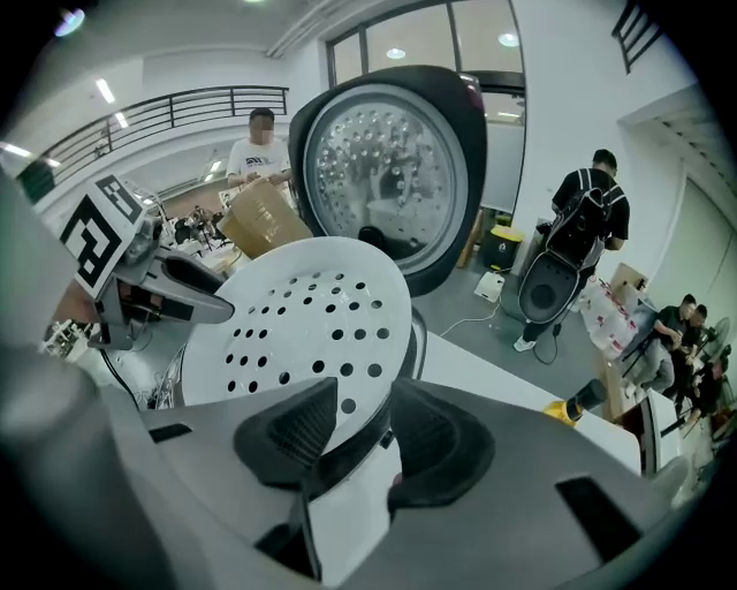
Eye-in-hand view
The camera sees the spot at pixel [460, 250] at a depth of 15.8 centimeters.
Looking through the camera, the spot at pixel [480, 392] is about 29.9 centimeters away.
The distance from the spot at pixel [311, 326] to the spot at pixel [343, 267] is 8.1 centimeters.
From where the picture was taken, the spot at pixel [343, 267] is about 21.2 centimeters away.
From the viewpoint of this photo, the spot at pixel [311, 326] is 17.7 centimeters away.
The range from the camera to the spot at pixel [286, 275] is 22.7 centimeters.
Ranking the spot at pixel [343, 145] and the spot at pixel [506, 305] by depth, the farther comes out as the spot at pixel [506, 305].
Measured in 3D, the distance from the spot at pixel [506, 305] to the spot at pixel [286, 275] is 204.9 centimeters.
